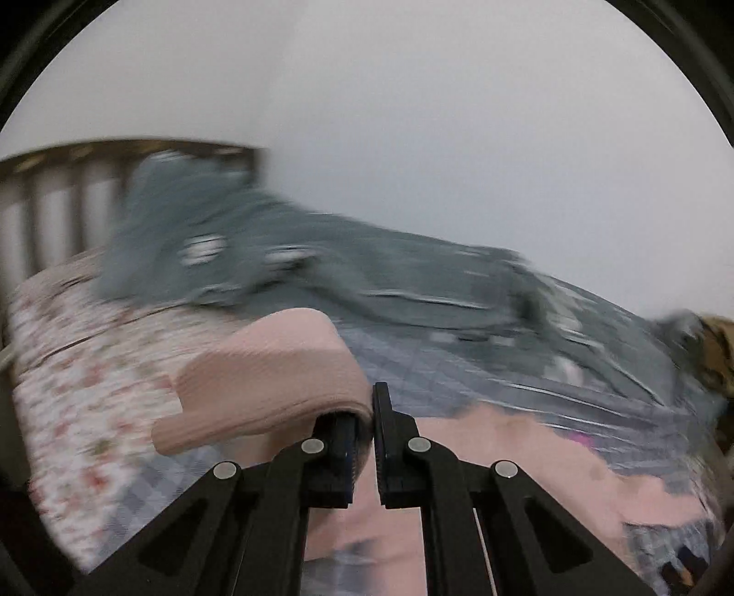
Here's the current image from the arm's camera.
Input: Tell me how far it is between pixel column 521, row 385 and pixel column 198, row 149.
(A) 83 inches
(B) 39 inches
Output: B
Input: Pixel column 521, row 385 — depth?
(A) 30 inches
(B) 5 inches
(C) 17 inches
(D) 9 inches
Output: C
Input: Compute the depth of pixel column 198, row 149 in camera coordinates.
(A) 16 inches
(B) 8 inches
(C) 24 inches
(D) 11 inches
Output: C
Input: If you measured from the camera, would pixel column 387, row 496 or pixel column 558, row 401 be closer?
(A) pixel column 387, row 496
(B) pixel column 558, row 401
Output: A
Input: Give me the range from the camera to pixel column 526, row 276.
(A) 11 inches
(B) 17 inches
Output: B
